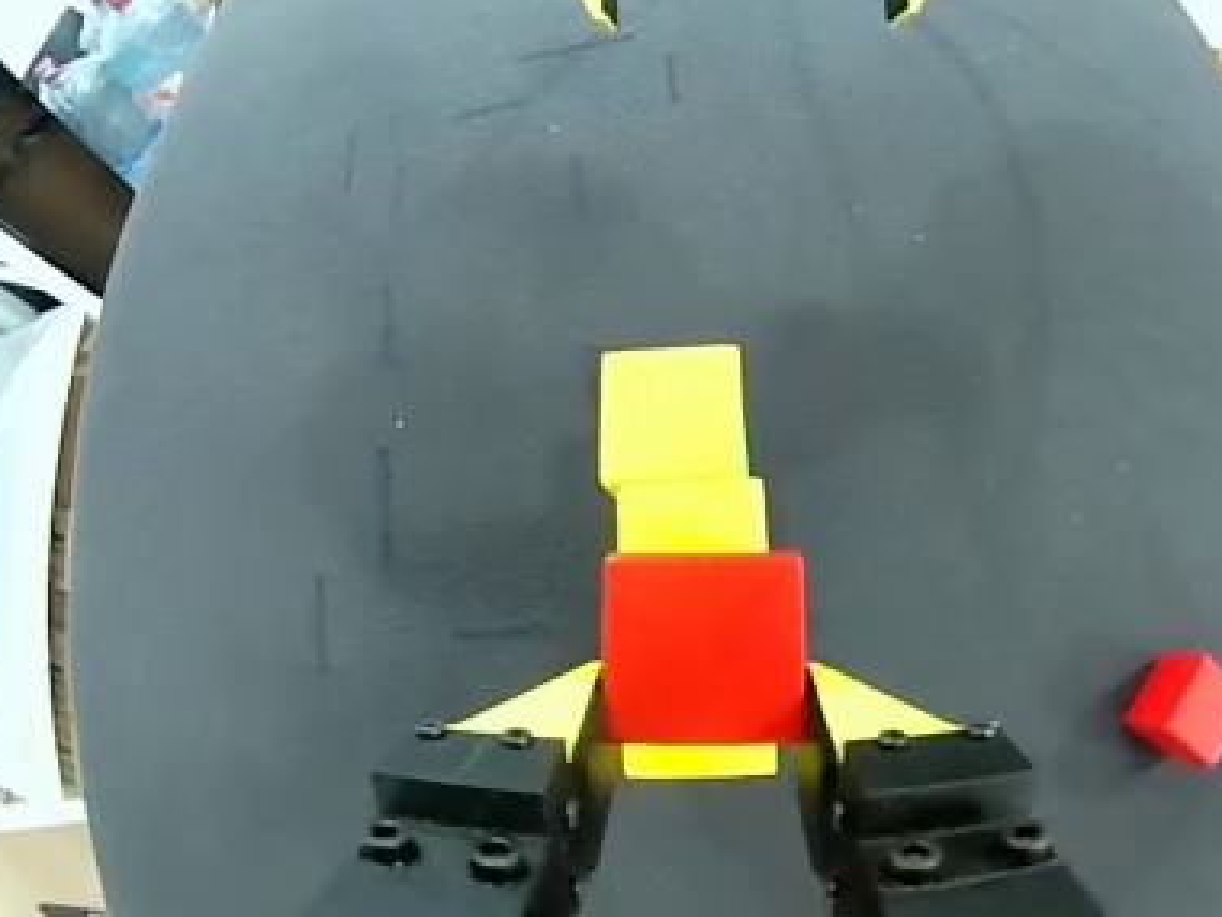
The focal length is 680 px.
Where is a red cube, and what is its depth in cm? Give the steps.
Pixel: (705, 645)
Opposite edges: (602, 648), (805, 648)
Size in the image = 805 − 602 = 203 px
Real size ≈ 3.3 cm
Depth = focal length × real size / size in the image = 680 × 3.3 / 203 = 11.1 cm
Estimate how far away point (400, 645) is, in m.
0.216
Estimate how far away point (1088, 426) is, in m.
0.227
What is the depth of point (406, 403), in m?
0.244
